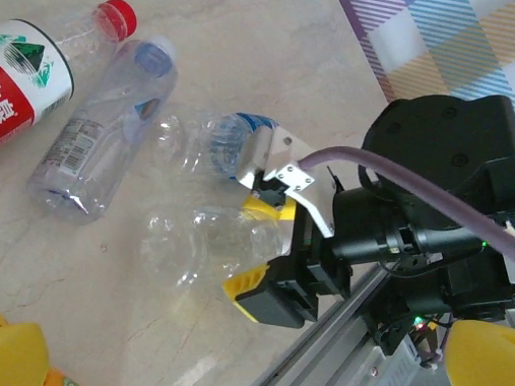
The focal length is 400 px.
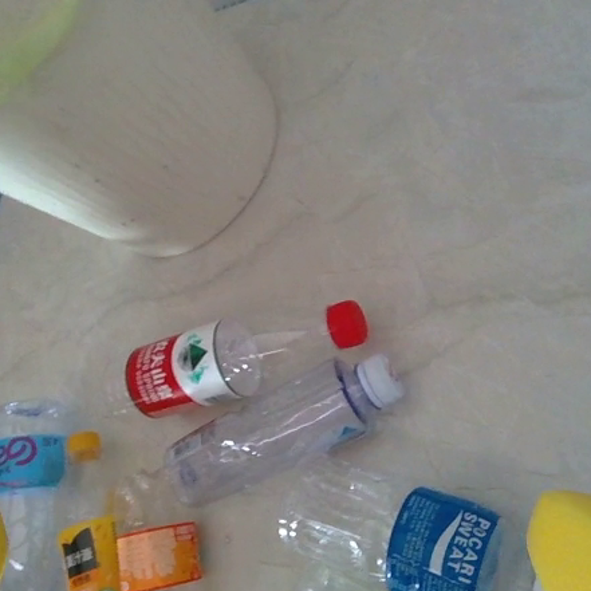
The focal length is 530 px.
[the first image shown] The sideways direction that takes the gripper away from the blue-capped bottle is right.
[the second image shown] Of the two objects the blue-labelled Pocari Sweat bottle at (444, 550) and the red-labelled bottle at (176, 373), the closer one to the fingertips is the blue-labelled Pocari Sweat bottle.
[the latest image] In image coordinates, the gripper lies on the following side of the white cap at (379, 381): left.
